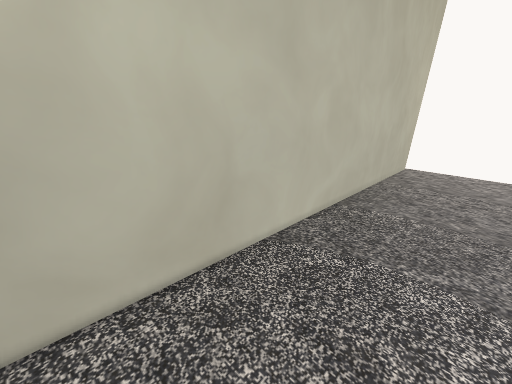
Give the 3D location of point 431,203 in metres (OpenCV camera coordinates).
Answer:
(1.244, 0.081, 1.600)

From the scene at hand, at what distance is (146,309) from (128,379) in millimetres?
169

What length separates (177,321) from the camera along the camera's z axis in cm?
55.1

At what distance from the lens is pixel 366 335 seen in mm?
544

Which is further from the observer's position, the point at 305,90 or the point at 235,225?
the point at 305,90

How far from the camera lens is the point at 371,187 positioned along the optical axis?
76.56 inches

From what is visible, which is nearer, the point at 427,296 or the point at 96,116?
the point at 96,116

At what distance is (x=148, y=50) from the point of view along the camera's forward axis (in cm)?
48.1

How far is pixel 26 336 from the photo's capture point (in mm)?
445

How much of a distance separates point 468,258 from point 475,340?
1.631 ft

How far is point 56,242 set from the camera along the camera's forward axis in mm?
444

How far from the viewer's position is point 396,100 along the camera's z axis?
193.6 centimetres

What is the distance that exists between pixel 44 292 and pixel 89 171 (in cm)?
25.6

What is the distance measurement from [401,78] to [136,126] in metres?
2.183

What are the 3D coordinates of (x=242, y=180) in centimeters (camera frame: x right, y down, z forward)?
(-4.7, -4.0, 78.6)

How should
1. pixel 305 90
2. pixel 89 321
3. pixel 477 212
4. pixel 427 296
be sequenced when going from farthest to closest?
1. pixel 477 212
2. pixel 305 90
3. pixel 427 296
4. pixel 89 321

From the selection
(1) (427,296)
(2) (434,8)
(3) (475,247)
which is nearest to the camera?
(1) (427,296)

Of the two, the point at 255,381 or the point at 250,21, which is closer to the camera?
the point at 255,381

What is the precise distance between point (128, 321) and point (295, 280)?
0.469m

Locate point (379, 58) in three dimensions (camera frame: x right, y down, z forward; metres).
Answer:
(0.783, -0.846, 1.432)

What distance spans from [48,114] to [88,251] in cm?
28.1

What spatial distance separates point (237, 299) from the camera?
63.0cm

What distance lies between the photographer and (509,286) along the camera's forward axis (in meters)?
0.755
